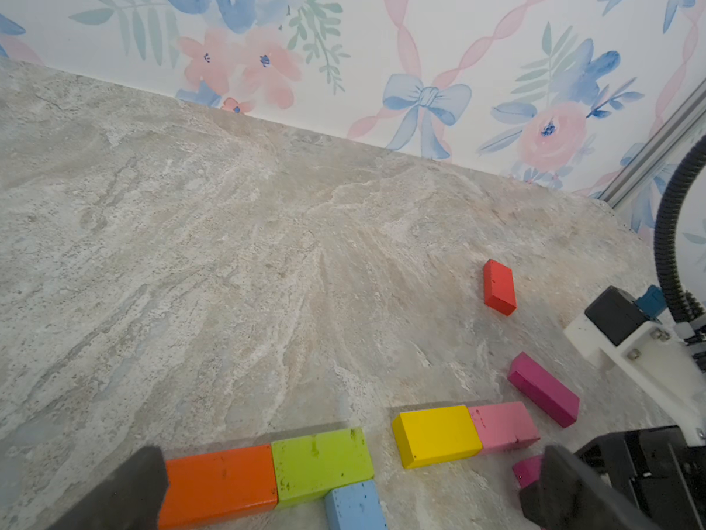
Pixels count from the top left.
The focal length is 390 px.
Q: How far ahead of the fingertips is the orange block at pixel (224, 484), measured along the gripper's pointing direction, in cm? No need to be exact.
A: Roughly 6 centimeters ahead of the tips.
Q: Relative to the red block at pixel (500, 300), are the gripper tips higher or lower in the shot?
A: The gripper tips are lower in the shot.
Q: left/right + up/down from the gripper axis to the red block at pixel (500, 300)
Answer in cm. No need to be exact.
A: Aligning the claw with the red block at pixel (500, 300) in the end effector's frame takes 15 centimeters to the right and 14 centimeters down.
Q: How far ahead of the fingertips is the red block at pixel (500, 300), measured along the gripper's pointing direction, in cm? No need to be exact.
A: Roughly 26 centimeters ahead of the tips.
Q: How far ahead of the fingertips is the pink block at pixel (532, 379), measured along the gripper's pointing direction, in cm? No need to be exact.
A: Roughly 19 centimeters ahead of the tips.
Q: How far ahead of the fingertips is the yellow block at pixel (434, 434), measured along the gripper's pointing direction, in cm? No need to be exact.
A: Roughly 12 centimeters ahead of the tips.
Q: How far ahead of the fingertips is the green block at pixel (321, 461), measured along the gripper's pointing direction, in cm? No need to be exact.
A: Roughly 8 centimeters ahead of the tips.
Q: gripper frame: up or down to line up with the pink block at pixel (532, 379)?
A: For pointing at the pink block at pixel (532, 379), the required vertical shift in the tool frame is down.
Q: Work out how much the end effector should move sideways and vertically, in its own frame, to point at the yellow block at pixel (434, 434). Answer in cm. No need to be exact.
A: It's 5 centimeters to the right and 14 centimeters down.
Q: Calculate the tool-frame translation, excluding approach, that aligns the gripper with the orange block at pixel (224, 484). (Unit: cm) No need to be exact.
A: The in-plane displacement from the gripper axis to the orange block at pixel (224, 484) amounts to 7 centimeters to the left and 11 centimeters down.
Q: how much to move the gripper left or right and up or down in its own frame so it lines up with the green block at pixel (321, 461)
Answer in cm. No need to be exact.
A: The in-plane displacement from the gripper axis to the green block at pixel (321, 461) amounts to 2 centimeters to the left and 12 centimeters down.
